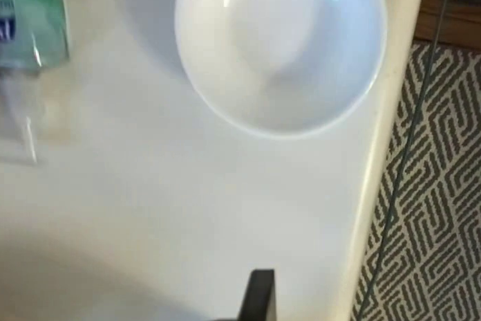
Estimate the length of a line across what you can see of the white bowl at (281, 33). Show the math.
Real size ≈ 13.3 cm
Edges: (180, 54), (383, 54)
Size in pixels = 383 - 180 = 203 px
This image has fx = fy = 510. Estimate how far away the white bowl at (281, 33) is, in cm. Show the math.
Depth = focal length × real size / size in pixels = 510 × 13.3 / 203 = 33.4 cm
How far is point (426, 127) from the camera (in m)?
1.287
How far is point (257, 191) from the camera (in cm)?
41.0
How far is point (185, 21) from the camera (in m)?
0.325
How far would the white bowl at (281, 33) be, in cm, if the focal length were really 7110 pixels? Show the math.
Depth = focal length × real size / size in pixels = 7110 × 13.3 / 203 = 465.8 cm
